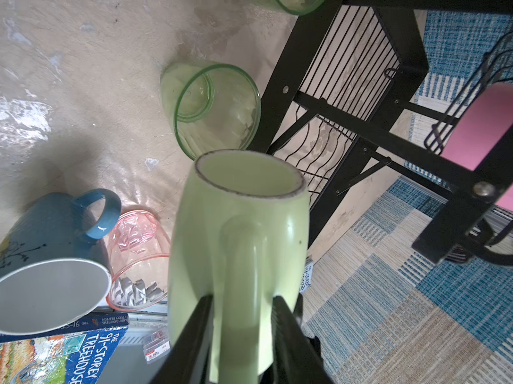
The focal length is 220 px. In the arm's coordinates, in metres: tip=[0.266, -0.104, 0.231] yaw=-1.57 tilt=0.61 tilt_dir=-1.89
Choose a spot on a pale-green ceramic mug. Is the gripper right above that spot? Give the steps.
Pale-green ceramic mug: at (247, 247)
Going straight down, the gripper lands at: (244, 308)
Error right in the picture ≈ 0.006 m
Error up in the picture ≈ 0.028 m
Picture right, in the arm's axes = (cos(yaw), sin(yaw)) = (cos(-1.57), sin(-1.57)) = (0.001, -1.000)
Picture up, in the arm's axes = (-sin(yaw), cos(yaw)) = (1.000, 0.001)
Move = error right × picture right + error up × picture up = 0.006 × (0.001, -1.000) + 0.028 × (1.000, 0.001) = (0.028, -0.006) m
Target = tip + move = (0.266, -0.104) + (0.028, -0.006) = (0.294, -0.110) m
Length of the move = √(0.028² + (-0.006)²) = 0.029 m
Lined up (within 0.02 m)? 0.029 ≥ 0.02, so no
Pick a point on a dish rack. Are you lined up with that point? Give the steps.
Dish rack: at (347, 77)
Going straight down, the gripper lands at: (244, 308)
Error right in the picture ≈ 0.331 m
Error up in the picture ≈ 0.018 m
Picture right, in the arm's axes = (cos(yaw), sin(yaw)) = (cos(-1.57), sin(-1.57)) = (0.001, -1.000)
Picture up, in the arm's axes = (-sin(yaw), cos(yaw)) = (1.000, 0.001)
Move = error right × picture right + error up × picture up = 0.331 × (0.001, -1.000) + 0.018 × (1.000, 0.001) = (0.018, -0.331) m
Target = tip + move = (0.266, -0.104) + (0.018, -0.331) = (0.284, -0.435) m
Length of the move = √(0.018² + (-0.331)²) = 0.331 m
Lined up (within 0.02 m)? 0.331 ≥ 0.02, so no
